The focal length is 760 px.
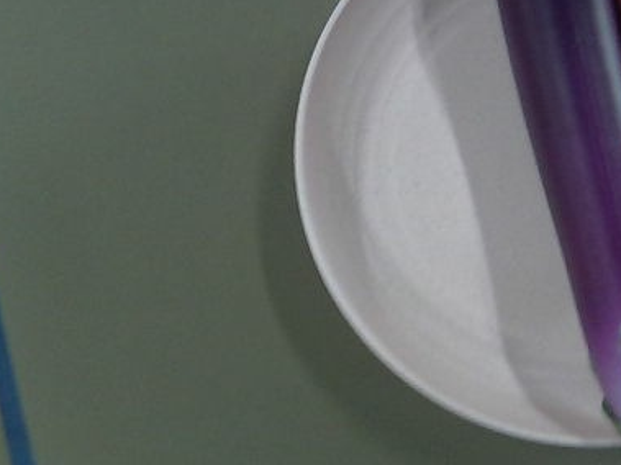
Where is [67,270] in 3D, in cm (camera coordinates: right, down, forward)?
(-9.9, 1.6, 31.8)

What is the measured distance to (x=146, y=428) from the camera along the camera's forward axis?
1.029ft

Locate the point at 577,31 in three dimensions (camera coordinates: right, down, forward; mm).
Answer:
(98, -73, 276)

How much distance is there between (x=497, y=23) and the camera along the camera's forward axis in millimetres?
310

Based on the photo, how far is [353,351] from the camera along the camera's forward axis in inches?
12.21

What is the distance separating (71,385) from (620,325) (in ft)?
0.712

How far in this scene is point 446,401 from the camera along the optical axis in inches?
11.32

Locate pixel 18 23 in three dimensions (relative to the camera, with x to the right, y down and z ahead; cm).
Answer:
(-12.0, -8.6, 32.4)

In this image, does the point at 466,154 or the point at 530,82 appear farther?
the point at 466,154

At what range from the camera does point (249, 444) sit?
1.021 ft

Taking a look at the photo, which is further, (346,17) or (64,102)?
(64,102)

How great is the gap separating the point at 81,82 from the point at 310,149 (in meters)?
0.102

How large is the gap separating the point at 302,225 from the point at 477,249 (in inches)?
2.84

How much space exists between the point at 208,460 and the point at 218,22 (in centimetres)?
18.0

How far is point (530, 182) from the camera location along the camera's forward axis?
307mm

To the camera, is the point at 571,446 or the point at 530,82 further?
the point at 571,446

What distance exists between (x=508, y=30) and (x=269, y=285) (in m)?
0.137

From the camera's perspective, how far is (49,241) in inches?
12.56

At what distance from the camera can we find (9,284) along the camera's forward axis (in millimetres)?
319

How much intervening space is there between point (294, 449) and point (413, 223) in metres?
0.104

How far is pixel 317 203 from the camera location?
297 millimetres
